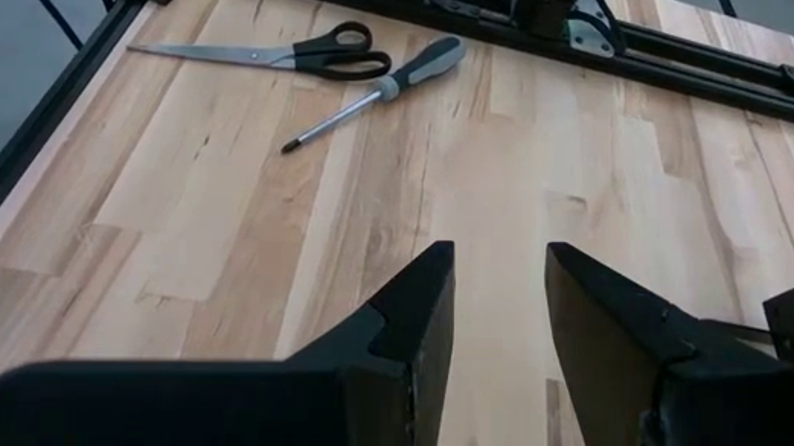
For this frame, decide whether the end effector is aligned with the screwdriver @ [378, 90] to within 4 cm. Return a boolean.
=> false
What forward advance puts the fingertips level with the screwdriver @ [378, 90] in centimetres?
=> 32.7 cm
